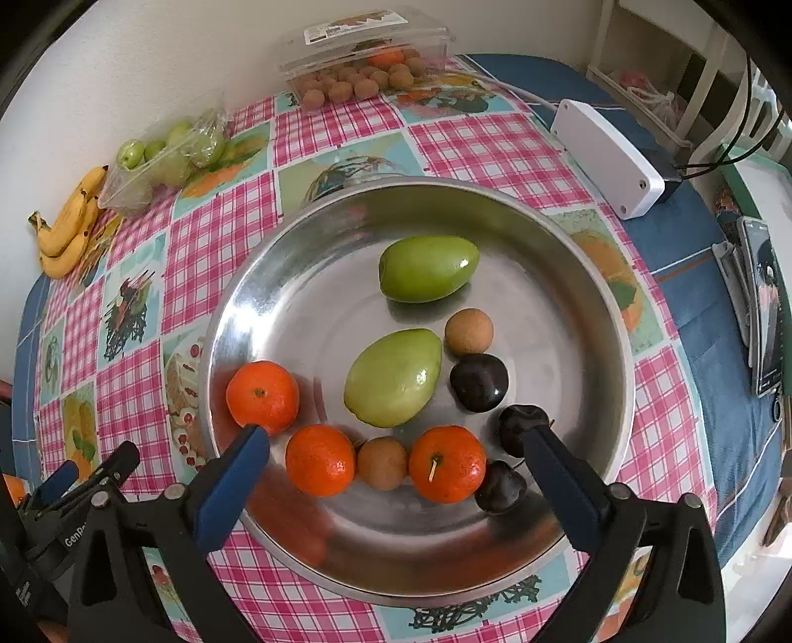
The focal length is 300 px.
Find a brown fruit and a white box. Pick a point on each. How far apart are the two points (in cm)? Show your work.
Brown fruit: pixel (383, 463), depth ≈ 13.0 cm
White box: pixel (609, 158), depth ≈ 15.9 cm
Gap in the image plane ≈ 26.0 cm
Depth gap = 15.9 - 13.0 = 2.9 cm
Distance = √(gap in the image plane² + depth gap²) = √(26.0² + 2.9²) = 26.2 cm
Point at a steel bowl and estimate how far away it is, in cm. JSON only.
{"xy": [307, 306], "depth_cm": 17.8}
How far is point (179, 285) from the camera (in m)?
0.202
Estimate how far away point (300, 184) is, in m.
0.212
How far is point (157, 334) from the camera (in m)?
0.191
